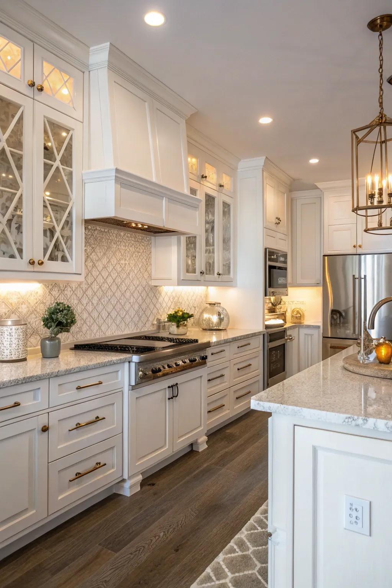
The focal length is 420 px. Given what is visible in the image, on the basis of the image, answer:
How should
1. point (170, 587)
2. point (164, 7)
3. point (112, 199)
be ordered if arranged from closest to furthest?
1. point (170, 587)
2. point (164, 7)
3. point (112, 199)

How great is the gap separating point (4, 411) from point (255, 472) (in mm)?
1899

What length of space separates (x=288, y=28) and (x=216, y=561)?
9.52ft

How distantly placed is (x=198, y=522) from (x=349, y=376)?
48.0 inches

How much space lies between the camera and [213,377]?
3.78 m

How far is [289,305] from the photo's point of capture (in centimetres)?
658

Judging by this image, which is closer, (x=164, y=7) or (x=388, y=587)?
(x=388, y=587)

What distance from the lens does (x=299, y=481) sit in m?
1.52

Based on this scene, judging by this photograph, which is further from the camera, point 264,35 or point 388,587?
point 264,35

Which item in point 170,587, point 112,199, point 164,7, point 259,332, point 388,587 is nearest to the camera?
point 388,587

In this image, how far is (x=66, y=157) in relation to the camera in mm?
2611

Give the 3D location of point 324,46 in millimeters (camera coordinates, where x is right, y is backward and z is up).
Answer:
(799, -2605, 1535)

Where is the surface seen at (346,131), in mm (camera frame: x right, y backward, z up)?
(1410, -3943, 1521)

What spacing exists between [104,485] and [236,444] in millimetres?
1431

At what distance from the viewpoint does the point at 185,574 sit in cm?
196

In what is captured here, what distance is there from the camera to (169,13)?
90.4 inches

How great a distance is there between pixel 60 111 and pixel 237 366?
9.08ft

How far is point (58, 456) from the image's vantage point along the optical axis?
2.22m

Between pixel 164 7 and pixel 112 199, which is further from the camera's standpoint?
pixel 112 199

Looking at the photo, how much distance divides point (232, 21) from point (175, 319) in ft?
7.55

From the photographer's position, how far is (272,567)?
1571 millimetres

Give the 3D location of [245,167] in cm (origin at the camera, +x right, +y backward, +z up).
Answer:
(57, -489, 148)

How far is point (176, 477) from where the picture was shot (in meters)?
2.98
